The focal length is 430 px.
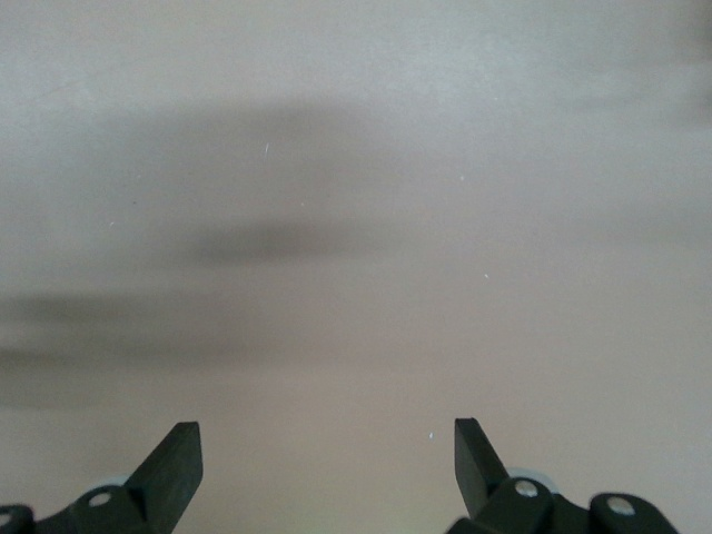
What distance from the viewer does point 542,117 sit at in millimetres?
405

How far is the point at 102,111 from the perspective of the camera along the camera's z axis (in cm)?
41.1

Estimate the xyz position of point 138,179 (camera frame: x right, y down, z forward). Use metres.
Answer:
(-0.224, -0.091, 0.434)

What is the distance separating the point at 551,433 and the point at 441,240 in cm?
30.0

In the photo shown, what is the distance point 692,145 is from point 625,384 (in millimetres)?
278

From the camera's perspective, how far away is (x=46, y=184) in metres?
0.438

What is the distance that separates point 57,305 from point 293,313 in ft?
0.892

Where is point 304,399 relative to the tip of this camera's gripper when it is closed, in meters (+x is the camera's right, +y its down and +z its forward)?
(-0.056, 0.102, 0.366)

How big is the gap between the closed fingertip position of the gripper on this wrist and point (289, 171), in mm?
313

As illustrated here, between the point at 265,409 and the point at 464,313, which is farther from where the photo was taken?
the point at 265,409

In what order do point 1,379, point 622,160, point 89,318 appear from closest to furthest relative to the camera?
point 622,160 → point 89,318 → point 1,379

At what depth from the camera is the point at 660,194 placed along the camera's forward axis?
42.9cm

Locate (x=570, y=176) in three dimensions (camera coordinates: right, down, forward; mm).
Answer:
(210, -92, 424)

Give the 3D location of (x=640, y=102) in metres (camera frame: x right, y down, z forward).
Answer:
(0.263, -0.155, 0.399)

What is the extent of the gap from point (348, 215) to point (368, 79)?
130 mm

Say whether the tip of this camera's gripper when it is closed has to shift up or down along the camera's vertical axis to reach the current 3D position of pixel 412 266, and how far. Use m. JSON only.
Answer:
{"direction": "up", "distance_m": 0.062}

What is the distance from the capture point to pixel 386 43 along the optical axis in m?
0.385

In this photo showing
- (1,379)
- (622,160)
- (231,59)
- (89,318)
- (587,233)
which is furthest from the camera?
(1,379)

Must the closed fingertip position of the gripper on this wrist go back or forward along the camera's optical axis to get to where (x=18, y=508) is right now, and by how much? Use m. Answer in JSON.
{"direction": "back", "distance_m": 0.064}

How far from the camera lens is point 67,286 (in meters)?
0.480

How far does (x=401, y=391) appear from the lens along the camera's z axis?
52.2 cm

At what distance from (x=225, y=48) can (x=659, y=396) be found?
0.616 metres

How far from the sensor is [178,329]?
0.498 m

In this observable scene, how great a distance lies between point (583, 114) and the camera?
403 mm

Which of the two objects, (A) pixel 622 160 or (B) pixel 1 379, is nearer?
(A) pixel 622 160

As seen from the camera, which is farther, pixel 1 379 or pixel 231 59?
pixel 1 379
